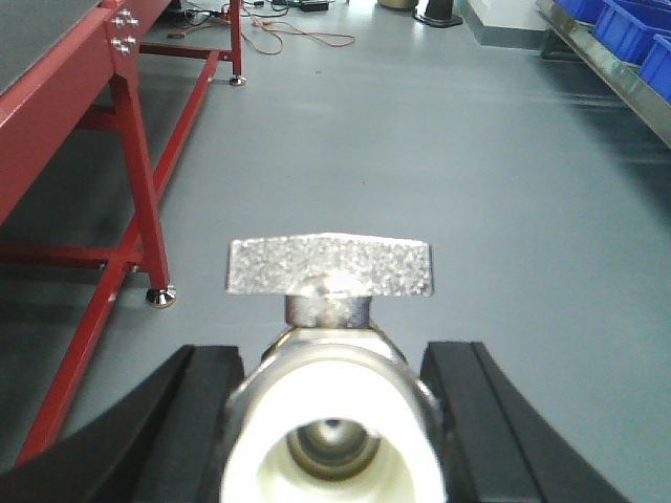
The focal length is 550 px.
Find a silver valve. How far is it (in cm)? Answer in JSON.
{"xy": [329, 275], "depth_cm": 11.8}
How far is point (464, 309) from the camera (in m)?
1.591
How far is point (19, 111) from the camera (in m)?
0.720
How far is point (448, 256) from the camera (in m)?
1.758
